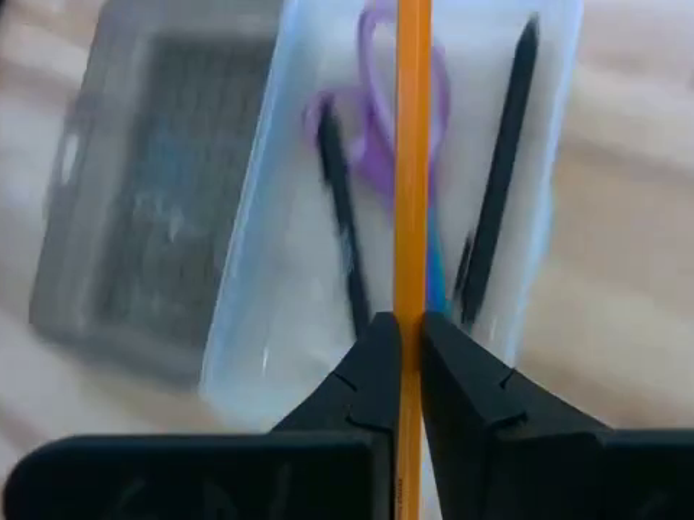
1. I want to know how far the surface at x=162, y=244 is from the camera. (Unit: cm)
28.8cm from the camera.
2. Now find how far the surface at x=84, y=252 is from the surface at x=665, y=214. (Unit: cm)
The distance is about 32.8cm.
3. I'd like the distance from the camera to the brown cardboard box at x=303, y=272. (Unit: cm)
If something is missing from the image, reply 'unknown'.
unknown
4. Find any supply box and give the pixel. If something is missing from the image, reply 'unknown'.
x=275, y=289
